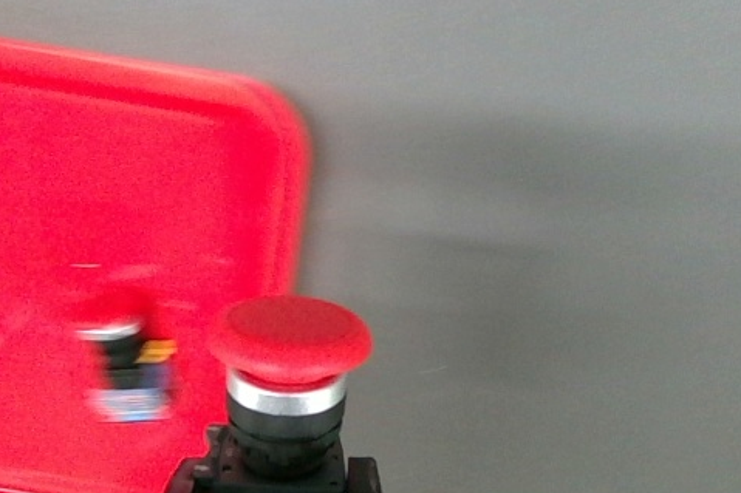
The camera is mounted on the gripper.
What's the grasp width for the red-capped button near x=293, y=342?
=> 0.038 meters
Which is the more distant of the red tray near x=5, y=183 and the red-capped button near x=293, y=342?
=> The red tray
The red tray near x=5, y=183 from the red-capped button near x=293, y=342, distance?
=> 0.248 meters
